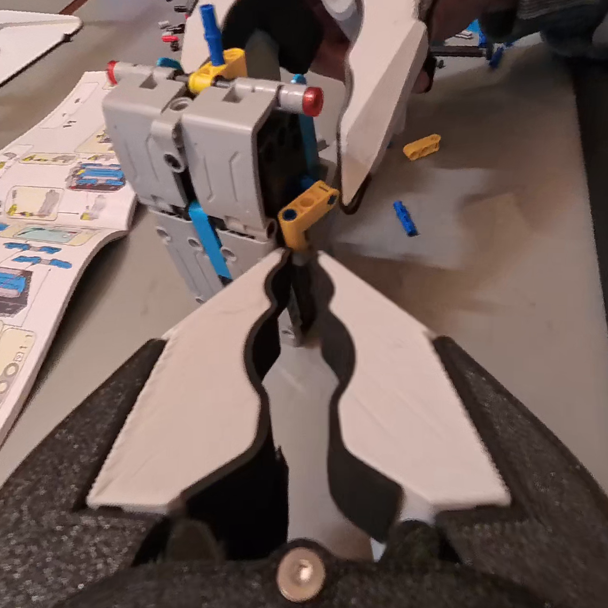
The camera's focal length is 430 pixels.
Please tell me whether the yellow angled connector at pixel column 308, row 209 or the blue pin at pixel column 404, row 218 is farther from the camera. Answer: blue pin
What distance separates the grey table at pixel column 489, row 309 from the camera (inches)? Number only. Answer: 7.9
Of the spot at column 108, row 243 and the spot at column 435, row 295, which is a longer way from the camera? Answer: spot at column 108, row 243
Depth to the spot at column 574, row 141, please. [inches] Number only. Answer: 10.2
